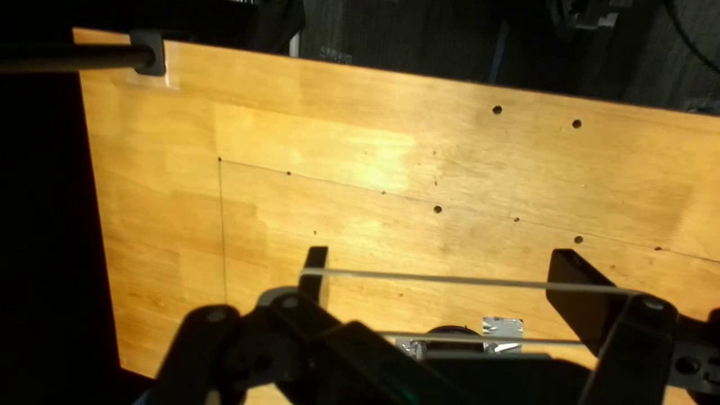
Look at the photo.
Given the surface at (652,23) and the surface at (632,180), the farther one from the lens is the surface at (652,23).
In camera coordinates, the surface at (496,47) has a depth of one hundred thirty-two centimetres.
The surface at (215,206) is at a depth of sixty centimetres.
From the viewpoint of this photo, the surface at (171,106) is fifty-eight centimetres away.
